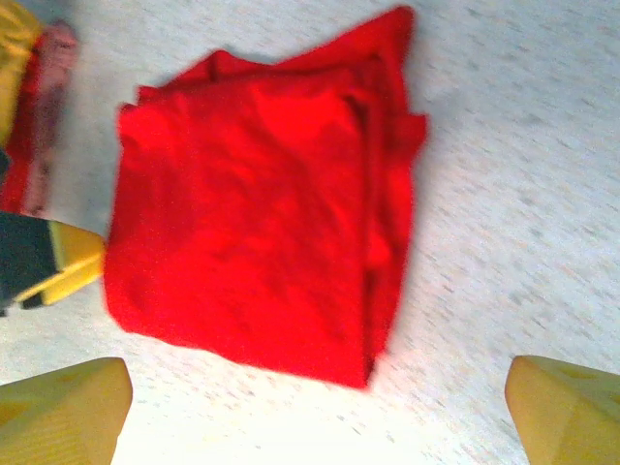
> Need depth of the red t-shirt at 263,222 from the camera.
23.7 cm
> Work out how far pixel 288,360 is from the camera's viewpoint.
22.4 cm
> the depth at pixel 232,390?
28.0 cm
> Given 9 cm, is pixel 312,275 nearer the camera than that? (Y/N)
N
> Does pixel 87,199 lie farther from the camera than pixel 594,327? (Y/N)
Y
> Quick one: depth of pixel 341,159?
21.9 cm
